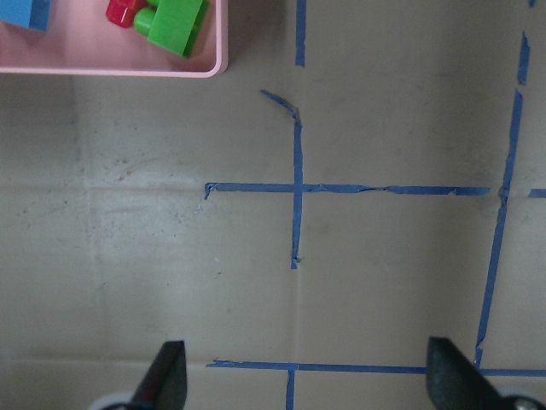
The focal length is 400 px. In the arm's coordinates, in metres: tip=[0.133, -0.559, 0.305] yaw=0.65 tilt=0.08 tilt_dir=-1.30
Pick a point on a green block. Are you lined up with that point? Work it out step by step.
Green block: at (171, 26)
Where the gripper would land: (293, 205)
Gap right in the picture ≈ -0.116 m
Gap up in the picture ≈ 0.190 m
Picture right, in the arm's axes = (cos(yaw), sin(yaw)) = (cos(0.65), sin(0.65)) = (0.796, 0.605)
Picture up, in the arm's axes = (-sin(yaw), cos(yaw)) = (-0.605, 0.796)
Move = gap right × picture right + gap up × picture up = -0.116 × (0.796, 0.605) + 0.190 × (-0.605, 0.796) = (-0.207, 0.081) m
Target = tip + move = (0.133, -0.559) + (-0.207, 0.081) = (-0.074, -0.478) m
Distance to move = √((-0.207)² + 0.081²) = 0.222 m
Lined up (within 0.02 m)? 0.222 ≥ 0.02, so no
